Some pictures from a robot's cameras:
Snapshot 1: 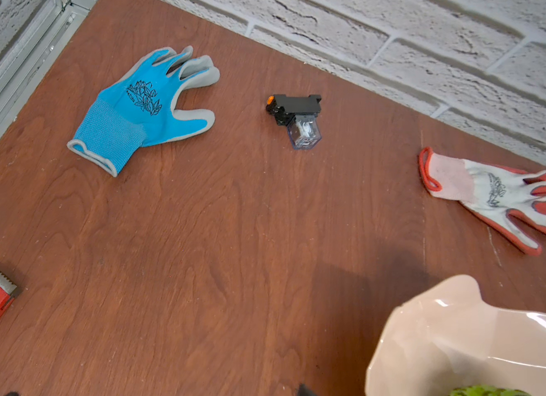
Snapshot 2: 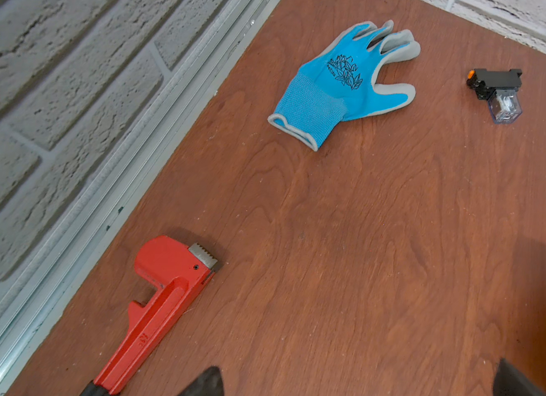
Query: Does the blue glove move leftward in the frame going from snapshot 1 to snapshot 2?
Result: no
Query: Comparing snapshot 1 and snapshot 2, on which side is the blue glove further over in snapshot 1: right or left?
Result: left
